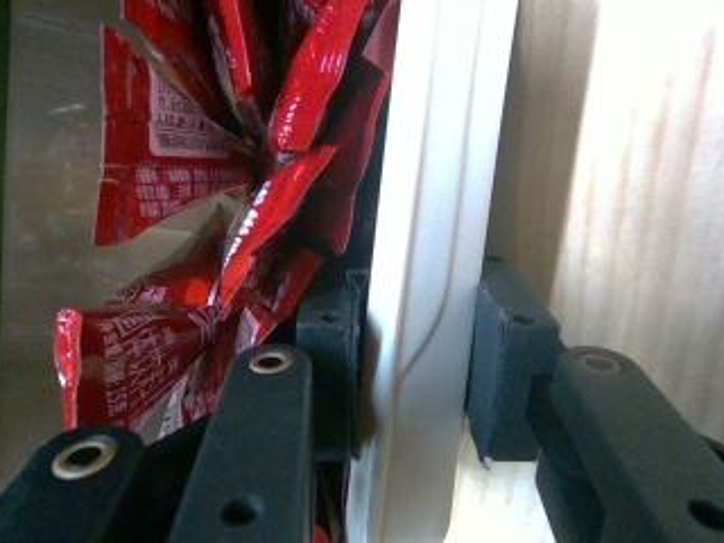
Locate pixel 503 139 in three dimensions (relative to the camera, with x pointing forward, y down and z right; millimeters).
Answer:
(138, -37, 40)

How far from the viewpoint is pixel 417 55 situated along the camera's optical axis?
75 millimetres

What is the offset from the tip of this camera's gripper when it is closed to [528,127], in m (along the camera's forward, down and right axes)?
(0.017, -0.046, 0.035)

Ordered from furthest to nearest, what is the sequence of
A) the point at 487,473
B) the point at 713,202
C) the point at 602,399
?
the point at 487,473
the point at 713,202
the point at 602,399

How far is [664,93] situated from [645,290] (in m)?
0.041

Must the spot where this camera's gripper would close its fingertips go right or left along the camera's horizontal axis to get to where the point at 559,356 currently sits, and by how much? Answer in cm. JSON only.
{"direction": "right", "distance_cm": 1.9}

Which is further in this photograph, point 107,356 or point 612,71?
point 612,71

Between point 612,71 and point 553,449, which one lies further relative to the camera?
point 612,71

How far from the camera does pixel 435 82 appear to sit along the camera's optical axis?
7.5 cm

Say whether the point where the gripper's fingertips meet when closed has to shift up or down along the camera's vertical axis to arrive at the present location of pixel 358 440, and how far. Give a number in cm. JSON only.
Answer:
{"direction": "down", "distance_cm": 2.1}

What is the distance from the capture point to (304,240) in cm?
9.7

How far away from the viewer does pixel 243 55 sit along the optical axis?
85 mm

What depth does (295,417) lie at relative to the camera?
61mm

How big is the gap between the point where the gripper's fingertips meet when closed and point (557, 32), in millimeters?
79

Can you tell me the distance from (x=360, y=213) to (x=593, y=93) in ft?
0.214

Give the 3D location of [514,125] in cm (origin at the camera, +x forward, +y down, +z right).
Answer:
(13.4, -4.0, 4.2)

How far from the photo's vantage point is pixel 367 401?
0.082 meters

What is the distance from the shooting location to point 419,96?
0.075 m

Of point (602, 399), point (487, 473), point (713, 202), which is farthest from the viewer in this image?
point (487, 473)

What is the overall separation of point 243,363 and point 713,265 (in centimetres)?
8.9

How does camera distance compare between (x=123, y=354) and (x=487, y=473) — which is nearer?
(x=123, y=354)

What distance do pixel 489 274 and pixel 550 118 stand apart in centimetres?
6.1

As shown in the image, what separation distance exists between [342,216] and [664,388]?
75 millimetres

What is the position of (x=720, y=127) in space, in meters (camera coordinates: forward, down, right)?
(0.093, -0.027, 0.068)

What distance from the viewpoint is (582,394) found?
62 millimetres

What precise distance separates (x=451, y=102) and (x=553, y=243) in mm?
62

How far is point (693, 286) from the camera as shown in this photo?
9.7 centimetres
